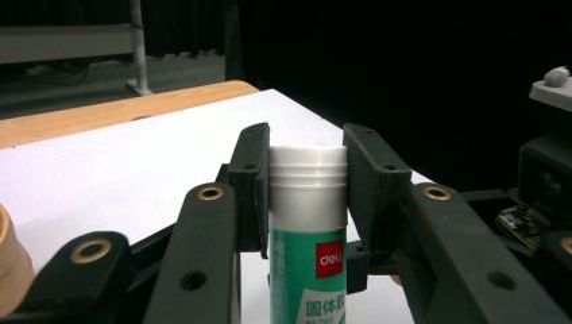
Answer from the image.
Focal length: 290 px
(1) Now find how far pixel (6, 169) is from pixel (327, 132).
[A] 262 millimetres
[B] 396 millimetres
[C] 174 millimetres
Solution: [B]
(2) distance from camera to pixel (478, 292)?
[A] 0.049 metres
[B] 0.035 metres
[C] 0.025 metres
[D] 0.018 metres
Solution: [A]
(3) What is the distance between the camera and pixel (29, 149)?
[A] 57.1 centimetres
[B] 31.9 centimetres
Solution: [B]
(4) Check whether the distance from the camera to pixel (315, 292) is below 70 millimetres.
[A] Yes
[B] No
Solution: [B]
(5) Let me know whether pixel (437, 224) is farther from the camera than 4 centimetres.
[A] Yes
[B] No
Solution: [A]
